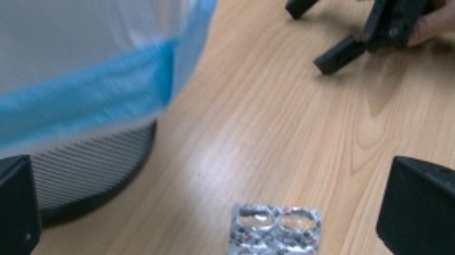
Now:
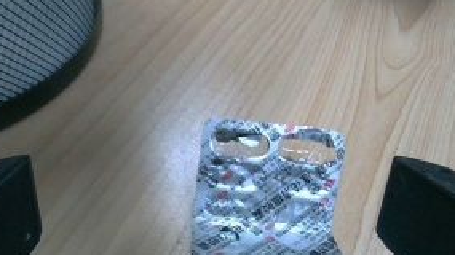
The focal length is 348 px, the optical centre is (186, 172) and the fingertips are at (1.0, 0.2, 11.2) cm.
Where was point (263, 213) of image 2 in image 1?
out of view
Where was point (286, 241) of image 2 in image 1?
out of view
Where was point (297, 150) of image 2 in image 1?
[291, 222]
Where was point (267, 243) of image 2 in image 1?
out of view
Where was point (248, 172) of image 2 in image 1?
[261, 236]
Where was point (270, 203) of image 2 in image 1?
out of view
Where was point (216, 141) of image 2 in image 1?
[240, 217]
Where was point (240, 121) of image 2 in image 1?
[255, 205]
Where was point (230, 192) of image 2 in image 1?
[250, 248]
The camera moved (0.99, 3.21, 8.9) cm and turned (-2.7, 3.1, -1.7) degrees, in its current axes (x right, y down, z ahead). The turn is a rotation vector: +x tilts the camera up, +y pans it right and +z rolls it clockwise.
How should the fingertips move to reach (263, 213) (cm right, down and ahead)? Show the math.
Same point in image 1: out of view, so can't triangulate
Depth by eye ≈ 14.2 cm
Right of the camera = (x - centre x) · depth / focal length = (263 - 186) · 14.2 / 348 = 3.1 cm
Down from the camera = (y - centre y) · depth / focal length = (213 - 172) · 14.2 / 348 = 1.7 cm
Offset = (right, down, depth) - fingertips = (3.1, 1.7, 14.2) - (1.0, 0.2, 11.2) = (2.1, 1.5, 3.0) cm
Between the fingers? no
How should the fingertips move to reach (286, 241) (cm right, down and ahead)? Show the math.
Same point in image 1: out of view, so can't triangulate
Depth by eye ≈ 13.4 cm
Right of the camera = (x - centre x) · depth / focal length = (286 - 186) · 13.4 / 348 = 3.9 cm
Down from the camera = (y - centre y) · depth / focal length = (241 - 172) · 13.4 / 348 = 2.7 cm
Offset = (right, down, depth) - fingertips = (3.9, 2.7, 13.4) - (1.0, 0.2, 11.2) = (2.9, 2.5, 2.2) cm
Between the fingers? no
